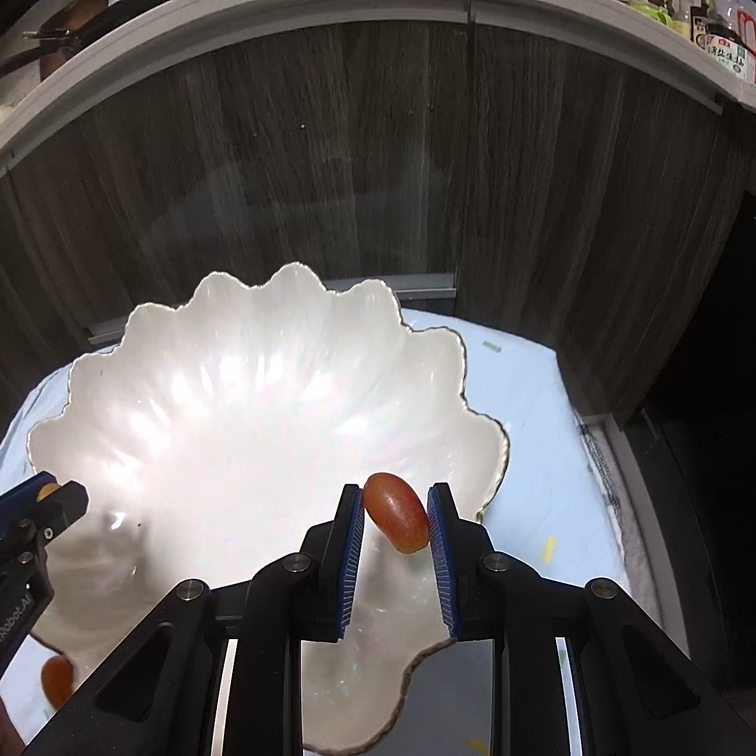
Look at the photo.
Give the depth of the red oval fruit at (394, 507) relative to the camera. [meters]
Roughly 0.11 m.
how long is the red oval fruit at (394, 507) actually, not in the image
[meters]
Roughly 0.03 m.
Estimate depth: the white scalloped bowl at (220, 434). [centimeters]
Roughly 22 cm.
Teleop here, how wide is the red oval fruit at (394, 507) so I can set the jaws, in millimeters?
Roughly 16 mm.
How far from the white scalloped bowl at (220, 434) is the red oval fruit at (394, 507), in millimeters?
Roughly 162 mm.
